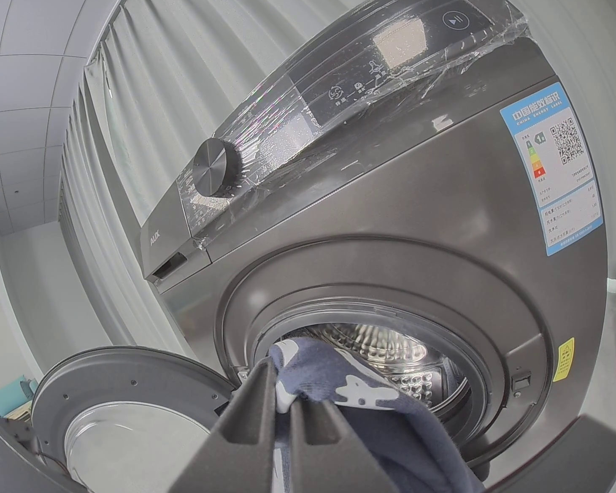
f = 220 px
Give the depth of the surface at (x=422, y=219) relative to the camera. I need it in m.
Roughly 0.155 m
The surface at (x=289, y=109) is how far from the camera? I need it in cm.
Roughly 16.0 cm
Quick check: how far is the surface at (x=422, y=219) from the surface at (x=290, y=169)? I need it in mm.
Roughly 109 mm
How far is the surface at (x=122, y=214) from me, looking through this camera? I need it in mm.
Roughly 1056 mm
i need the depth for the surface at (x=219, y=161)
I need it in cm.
Roughly 18.5 cm
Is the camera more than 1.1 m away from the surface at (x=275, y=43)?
No
